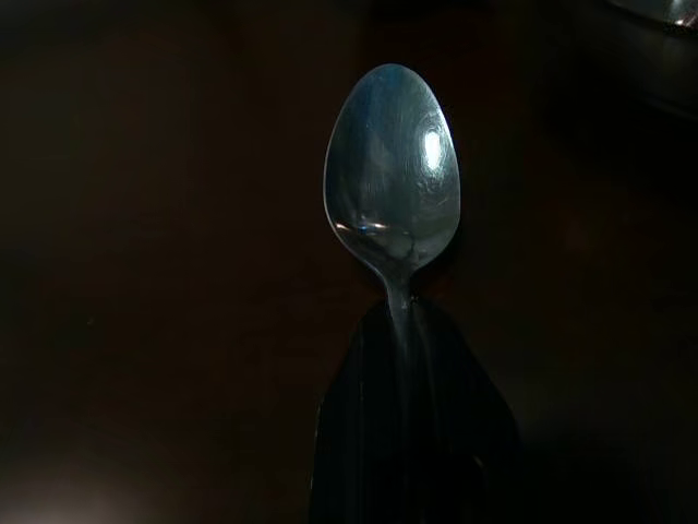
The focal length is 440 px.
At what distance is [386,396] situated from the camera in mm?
73

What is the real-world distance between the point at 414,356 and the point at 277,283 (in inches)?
2.20

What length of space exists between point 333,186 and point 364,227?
0.61 inches

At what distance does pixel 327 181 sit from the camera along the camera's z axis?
0.121 m

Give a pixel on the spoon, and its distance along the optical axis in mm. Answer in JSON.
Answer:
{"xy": [394, 180], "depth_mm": 116}

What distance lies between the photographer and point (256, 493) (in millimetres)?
100

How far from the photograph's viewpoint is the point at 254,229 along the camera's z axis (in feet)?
0.464

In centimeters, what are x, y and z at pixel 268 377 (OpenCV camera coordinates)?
(-2.0, 3.2, 11.5)

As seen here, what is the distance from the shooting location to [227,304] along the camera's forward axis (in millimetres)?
129

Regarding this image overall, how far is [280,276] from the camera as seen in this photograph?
0.428ft

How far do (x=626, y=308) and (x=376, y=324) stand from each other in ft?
0.210

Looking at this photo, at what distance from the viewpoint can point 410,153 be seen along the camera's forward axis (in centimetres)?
11.8

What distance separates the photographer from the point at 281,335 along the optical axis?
0.121 meters

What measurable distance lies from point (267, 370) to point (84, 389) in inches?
2.15

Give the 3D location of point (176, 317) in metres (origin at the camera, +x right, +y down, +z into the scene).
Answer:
(-0.051, 0.019, 0.131)
